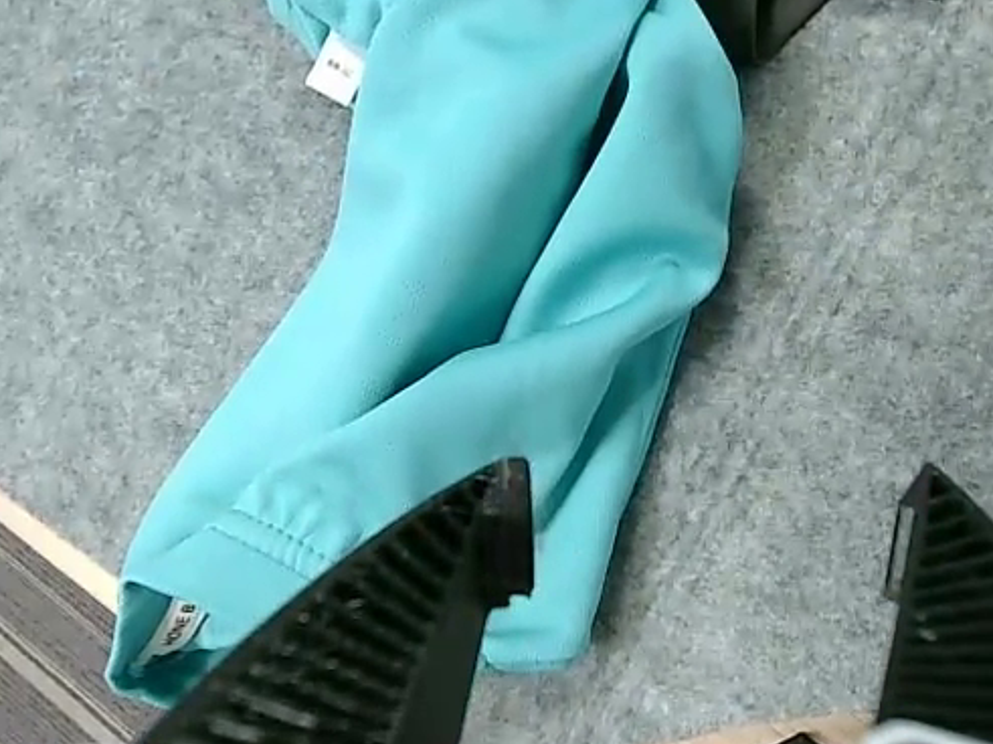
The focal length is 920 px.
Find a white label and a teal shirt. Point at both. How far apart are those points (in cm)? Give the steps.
White label: at (334, 77), depth ≈ 24.8 cm
Teal shirt: at (528, 245), depth ≈ 23.1 cm
Difference across the image ≈ 7.0 cm
Depth difference = 24.8 − 23.1 = 1.7 cm
Total distance = √(difference across the image² + depth difference²) = √(7.0² + 1.7²) = 7.2 cm
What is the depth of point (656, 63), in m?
0.218
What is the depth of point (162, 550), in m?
0.249
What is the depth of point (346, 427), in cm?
22.1
